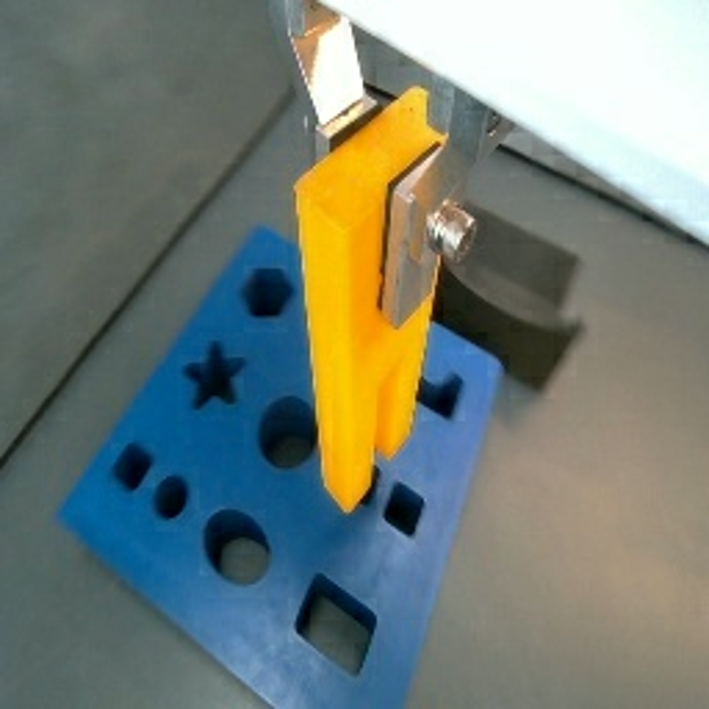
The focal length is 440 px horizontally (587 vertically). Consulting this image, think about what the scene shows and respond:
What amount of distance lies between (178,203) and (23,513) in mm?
246

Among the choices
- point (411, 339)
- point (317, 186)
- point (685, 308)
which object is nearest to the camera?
point (317, 186)

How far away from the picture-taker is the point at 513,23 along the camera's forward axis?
0.069 meters

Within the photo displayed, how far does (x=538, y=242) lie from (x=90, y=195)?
1.330 feet

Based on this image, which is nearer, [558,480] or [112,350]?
[558,480]

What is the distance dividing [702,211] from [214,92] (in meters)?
0.474

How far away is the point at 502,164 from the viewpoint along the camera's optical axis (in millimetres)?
510

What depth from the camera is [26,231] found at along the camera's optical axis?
1.096 feet

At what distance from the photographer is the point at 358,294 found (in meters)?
0.132

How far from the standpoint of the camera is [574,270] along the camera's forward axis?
403mm

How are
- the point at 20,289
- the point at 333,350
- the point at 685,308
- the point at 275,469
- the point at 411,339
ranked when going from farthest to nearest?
the point at 685,308 → the point at 20,289 → the point at 275,469 → the point at 411,339 → the point at 333,350

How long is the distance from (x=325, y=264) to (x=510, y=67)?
0.067m

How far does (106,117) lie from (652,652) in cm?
52.6

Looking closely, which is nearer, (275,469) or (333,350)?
(333,350)

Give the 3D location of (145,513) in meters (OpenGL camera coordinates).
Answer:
(-0.128, -0.075, -0.275)

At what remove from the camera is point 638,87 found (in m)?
0.063

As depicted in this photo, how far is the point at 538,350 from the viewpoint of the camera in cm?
35.5

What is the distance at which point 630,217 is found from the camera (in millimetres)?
483

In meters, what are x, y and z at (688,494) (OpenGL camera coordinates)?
(0.278, -0.084, -0.350)

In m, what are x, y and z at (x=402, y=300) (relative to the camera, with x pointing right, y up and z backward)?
(0.017, 0.013, -0.133)

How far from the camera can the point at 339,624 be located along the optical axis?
11.70 inches

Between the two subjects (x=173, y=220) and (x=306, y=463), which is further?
(x=173, y=220)

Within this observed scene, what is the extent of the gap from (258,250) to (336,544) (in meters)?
0.198
